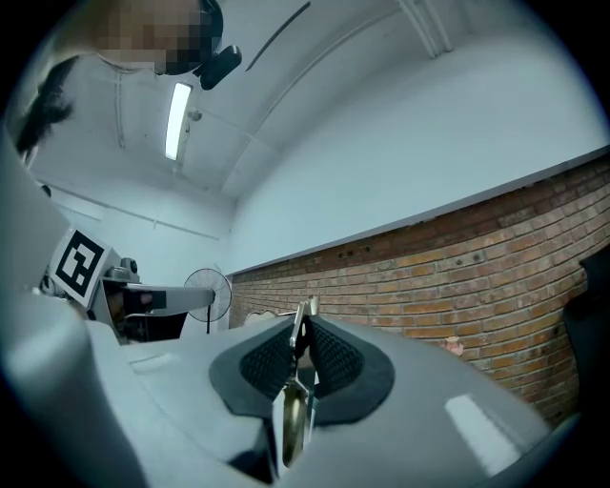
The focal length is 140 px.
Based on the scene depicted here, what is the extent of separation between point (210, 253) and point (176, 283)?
0.88 metres

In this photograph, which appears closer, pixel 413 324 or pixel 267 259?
pixel 413 324

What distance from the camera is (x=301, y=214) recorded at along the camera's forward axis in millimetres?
1206

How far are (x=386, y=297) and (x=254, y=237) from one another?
162.1cm

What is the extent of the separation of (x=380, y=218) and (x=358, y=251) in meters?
0.27

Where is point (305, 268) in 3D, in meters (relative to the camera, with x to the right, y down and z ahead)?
(0.001, 0.203, 1.224)

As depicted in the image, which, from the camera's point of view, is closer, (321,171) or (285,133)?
(321,171)

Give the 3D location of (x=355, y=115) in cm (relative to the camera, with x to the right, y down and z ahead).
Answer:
(45.5, -116.0, 100.7)

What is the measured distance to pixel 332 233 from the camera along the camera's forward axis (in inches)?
35.99

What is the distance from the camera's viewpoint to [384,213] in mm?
687

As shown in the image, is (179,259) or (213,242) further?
(213,242)

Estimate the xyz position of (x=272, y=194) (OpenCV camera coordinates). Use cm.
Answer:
(-42.7, -64.0, 177.8)

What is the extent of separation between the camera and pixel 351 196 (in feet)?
2.86

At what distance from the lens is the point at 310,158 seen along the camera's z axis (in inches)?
53.09

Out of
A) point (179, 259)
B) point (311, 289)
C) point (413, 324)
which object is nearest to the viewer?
point (413, 324)

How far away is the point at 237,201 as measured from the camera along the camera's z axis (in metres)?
3.25

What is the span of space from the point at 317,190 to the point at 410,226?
0.73 m

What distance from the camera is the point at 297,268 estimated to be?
51.18 inches

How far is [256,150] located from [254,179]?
71.6 cm

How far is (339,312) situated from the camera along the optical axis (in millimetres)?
884

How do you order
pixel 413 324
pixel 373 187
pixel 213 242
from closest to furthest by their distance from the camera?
pixel 413 324, pixel 373 187, pixel 213 242

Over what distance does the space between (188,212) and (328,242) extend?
308.5 centimetres

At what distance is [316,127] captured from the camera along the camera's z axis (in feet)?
4.73
